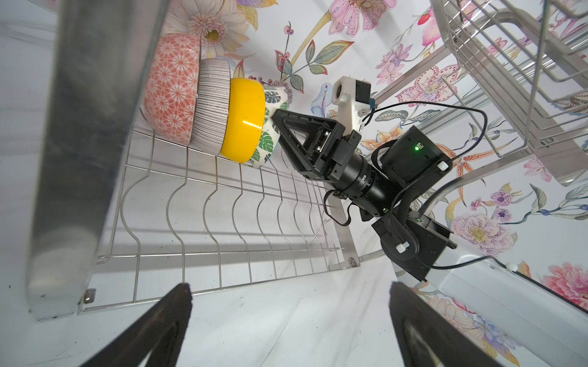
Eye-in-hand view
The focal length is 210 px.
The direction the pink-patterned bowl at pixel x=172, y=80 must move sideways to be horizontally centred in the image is right.
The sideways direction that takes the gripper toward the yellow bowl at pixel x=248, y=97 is left.
